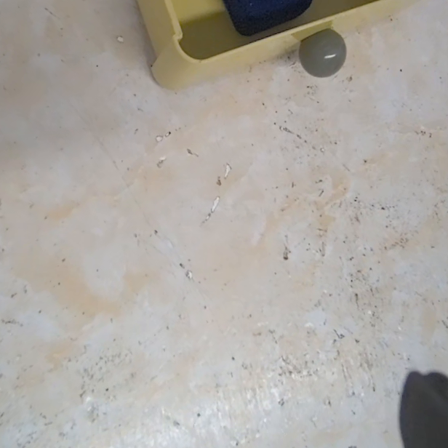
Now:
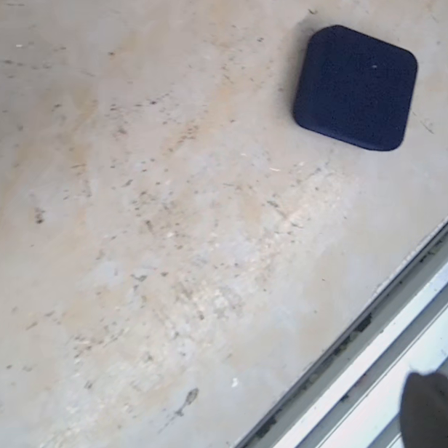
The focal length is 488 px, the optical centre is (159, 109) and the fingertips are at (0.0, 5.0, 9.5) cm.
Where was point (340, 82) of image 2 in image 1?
out of view
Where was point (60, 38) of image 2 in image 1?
[335, 135]
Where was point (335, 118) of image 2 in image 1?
out of view
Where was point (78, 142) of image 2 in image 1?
[326, 212]
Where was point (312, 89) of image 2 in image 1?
out of view
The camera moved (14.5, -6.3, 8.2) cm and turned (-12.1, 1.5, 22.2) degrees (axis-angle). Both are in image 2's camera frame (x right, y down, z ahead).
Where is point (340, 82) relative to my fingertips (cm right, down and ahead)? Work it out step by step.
Match in image 1: out of view, so can't triangulate
Estimated depth: about 24.8 cm
Right of the camera = (x - centre x) * depth / focal length = (340 - 159) * 24.8 / 488 = 9.2 cm
Down from the camera = (y - centre y) * depth / focal length = (82 - 109) * 24.8 / 488 = -1.4 cm
From the fingertips = (right, down, depth) - fingertips = (9.2, -1.4, 24.8) - (0.0, 5.0, 9.5) = (9.2, -6.4, 15.3) cm
Between the fingers? no
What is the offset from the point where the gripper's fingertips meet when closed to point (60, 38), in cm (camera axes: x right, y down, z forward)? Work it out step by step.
Match in image 1: (335, 135)
Lens distortion: small
Corrected for the turn = (335, 135) rotated by (12.1, -1.5, -22.2) degrees = (302, -34)
Disparity in x = 302 - 60 = 242 px
Pixels from centre = 302 - 159 = 143 px
Depth = (focal length * move right - pixels from centre * move ahead) / disparity = (488 * 14.5 - 143 * 8.2) / 242 = (7076 - 1172.6) / 242 = 5903.4 / 242 = 24.4 cm
Right of the camera: about -5.0 cm
Down from the camera: about -3.3 cm
From the fingertips = (right, down, depth) - fingertips = (-5.0, -3.3, 24.4) - (0.0, 5.0, 9.5) = (-5.0, -8.3, 14.9) cm
Between the fingers? no
